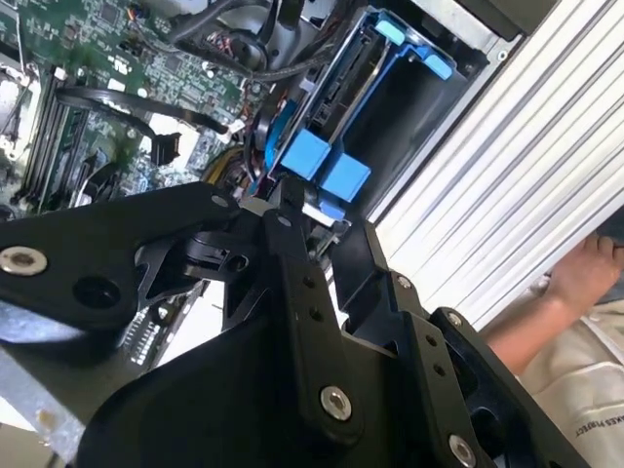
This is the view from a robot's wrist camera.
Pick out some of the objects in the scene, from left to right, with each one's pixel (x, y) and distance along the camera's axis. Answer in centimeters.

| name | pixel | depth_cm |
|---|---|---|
| black cable | [81, 97] | 22.3 |
| black cable | [87, 104] | 22.3 |
| green motherboard | [98, 40] | 32.6 |
| black cable | [156, 44] | 32.7 |
| black cable | [210, 53] | 20.1 |
| black cable | [249, 136] | 29.5 |
| black cable | [265, 33] | 26.1 |
| black cable | [325, 56] | 23.3 |

